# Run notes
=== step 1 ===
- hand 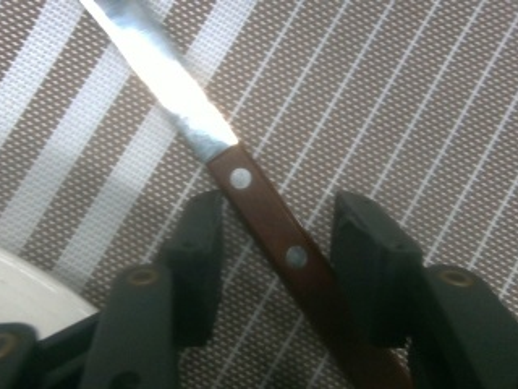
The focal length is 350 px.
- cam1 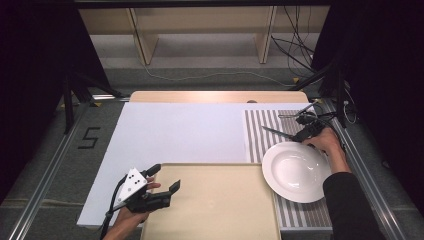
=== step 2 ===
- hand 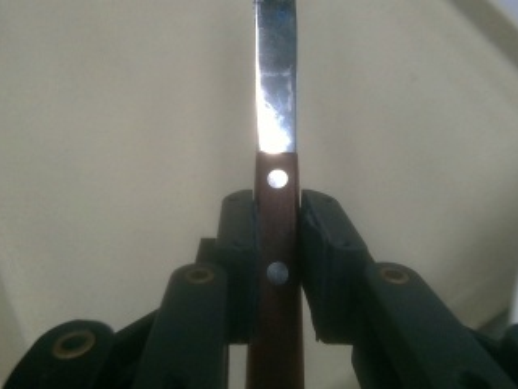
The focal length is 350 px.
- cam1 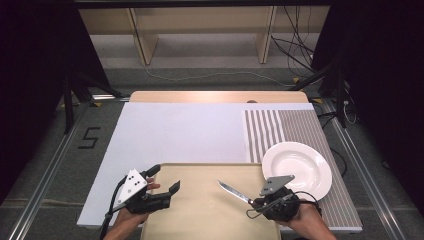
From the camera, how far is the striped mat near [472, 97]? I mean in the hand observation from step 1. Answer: The striped mat near [472, 97] sits about 12.0 cm away.
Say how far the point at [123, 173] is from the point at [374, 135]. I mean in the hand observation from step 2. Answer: Straight line: 11.7 cm.
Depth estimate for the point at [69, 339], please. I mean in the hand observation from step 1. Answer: Approximately 6.0 cm.
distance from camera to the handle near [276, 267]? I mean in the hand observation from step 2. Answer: That's 8.7 cm.
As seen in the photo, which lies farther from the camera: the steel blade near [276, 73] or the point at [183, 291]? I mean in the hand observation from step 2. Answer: The farther one is the steel blade near [276, 73].
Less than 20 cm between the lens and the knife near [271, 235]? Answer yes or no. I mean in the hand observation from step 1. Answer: Yes.
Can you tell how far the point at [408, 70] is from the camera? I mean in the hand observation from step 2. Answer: 17.4 cm from the camera.
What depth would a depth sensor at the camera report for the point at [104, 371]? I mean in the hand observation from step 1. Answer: About 4.6 cm.
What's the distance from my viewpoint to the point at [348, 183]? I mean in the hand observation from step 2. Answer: 15.8 cm, roughly.
